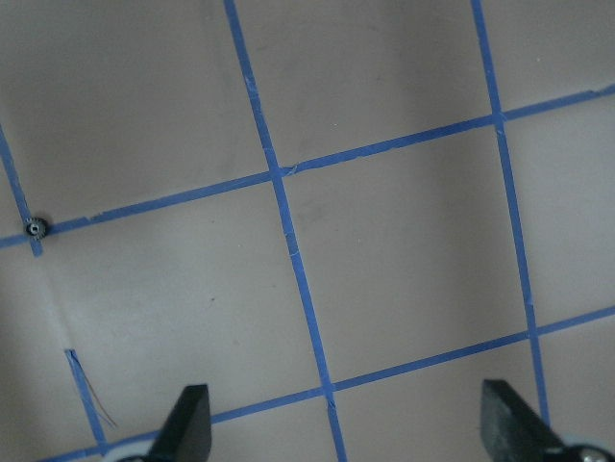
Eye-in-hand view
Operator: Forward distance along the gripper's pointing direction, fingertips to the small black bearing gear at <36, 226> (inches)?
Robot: 10.9 in
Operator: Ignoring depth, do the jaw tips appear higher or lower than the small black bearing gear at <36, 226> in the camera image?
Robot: lower
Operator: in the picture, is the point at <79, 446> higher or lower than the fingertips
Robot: lower
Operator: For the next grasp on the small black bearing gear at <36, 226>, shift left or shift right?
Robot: left
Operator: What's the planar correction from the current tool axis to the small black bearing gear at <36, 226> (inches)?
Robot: left: 10.9 in, then up: 1.2 in
